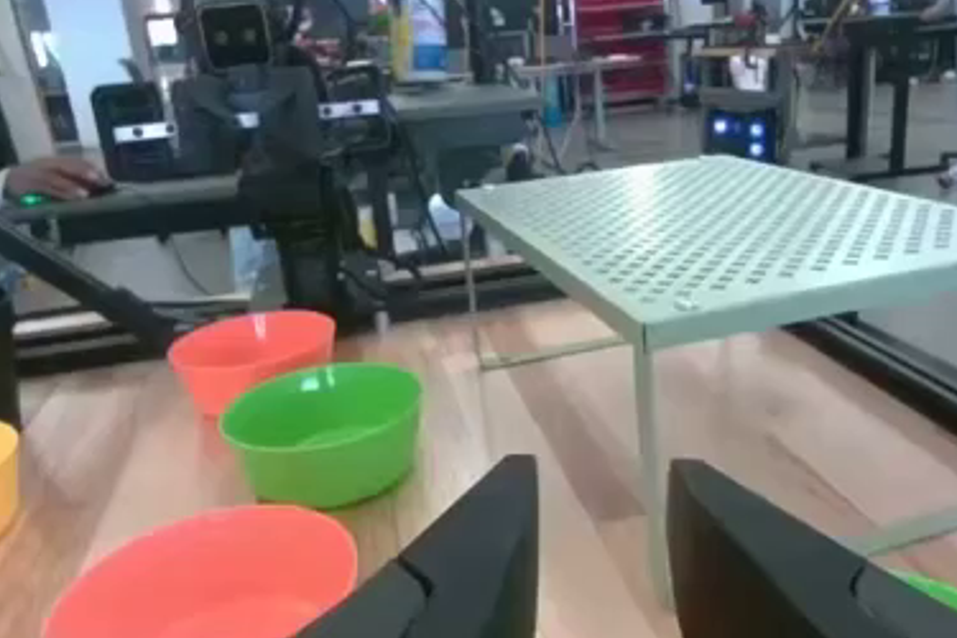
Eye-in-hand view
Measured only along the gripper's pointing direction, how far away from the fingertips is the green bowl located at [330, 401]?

Around 15.4 in to go.

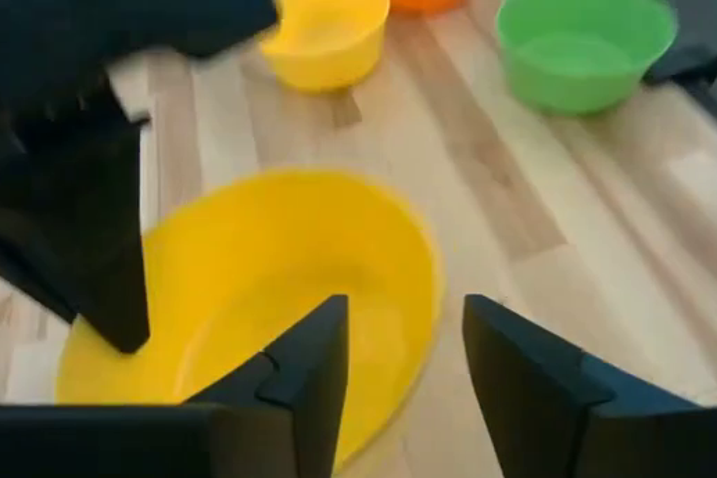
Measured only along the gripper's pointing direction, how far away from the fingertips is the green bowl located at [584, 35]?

Around 12.4 in to go.

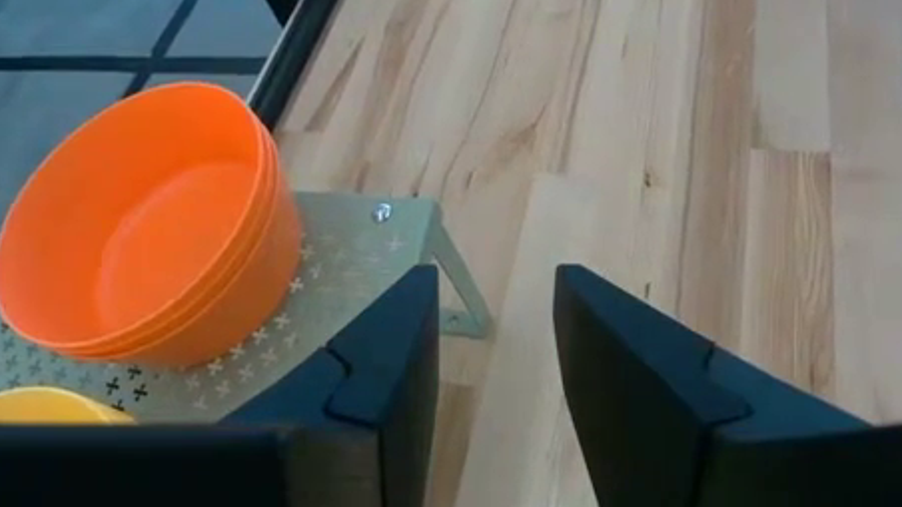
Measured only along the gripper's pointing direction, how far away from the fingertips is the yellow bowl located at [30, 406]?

Around 2.8 in to go.

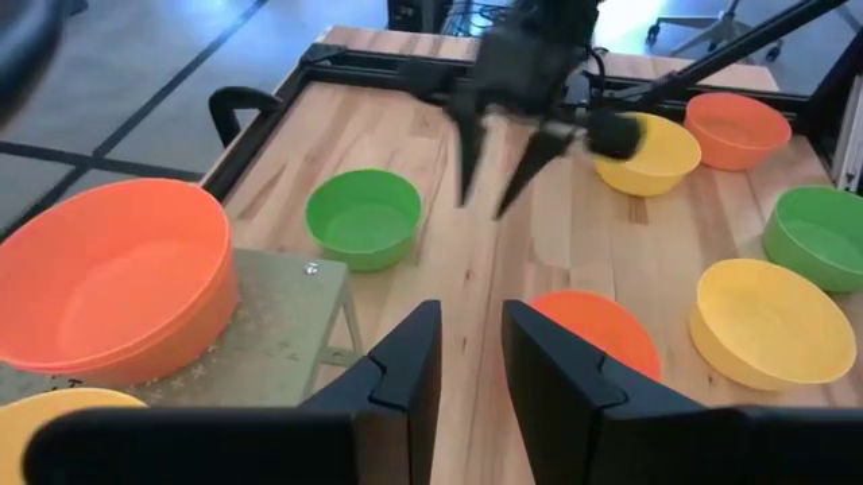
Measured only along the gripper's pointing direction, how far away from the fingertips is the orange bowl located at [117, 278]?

Around 5.4 in to go.

